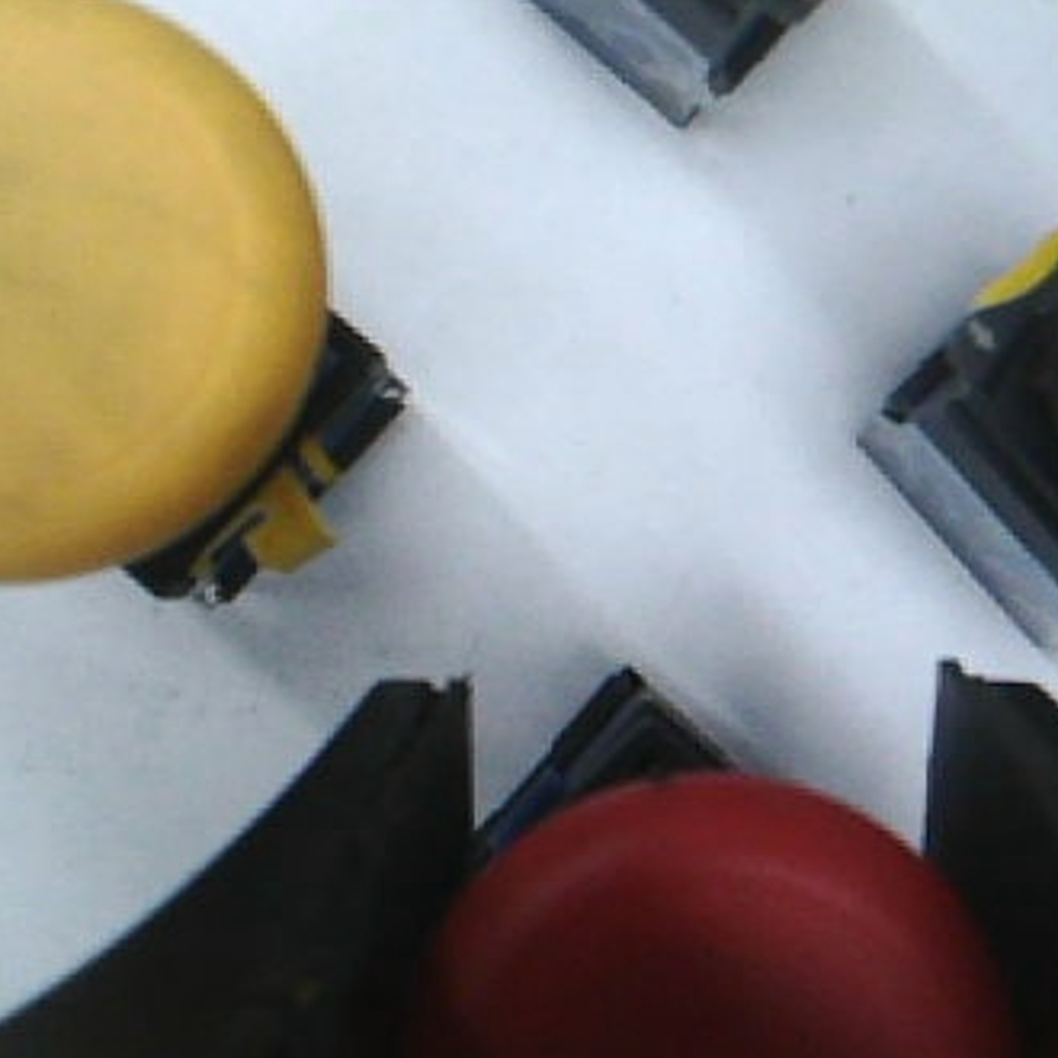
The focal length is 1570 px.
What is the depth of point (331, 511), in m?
0.172
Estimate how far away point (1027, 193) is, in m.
0.186
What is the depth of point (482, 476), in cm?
17.4
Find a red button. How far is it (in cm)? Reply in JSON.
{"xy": [706, 1011], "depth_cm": 9.6}
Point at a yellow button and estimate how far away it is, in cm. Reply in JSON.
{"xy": [1, 274], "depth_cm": 9.6}
